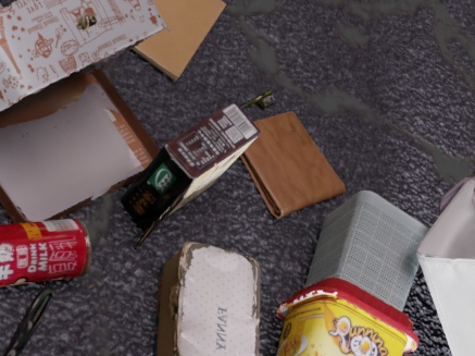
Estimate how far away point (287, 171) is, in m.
1.076
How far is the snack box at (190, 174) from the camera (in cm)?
95.2
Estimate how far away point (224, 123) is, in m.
1.064
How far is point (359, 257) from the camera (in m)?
0.971
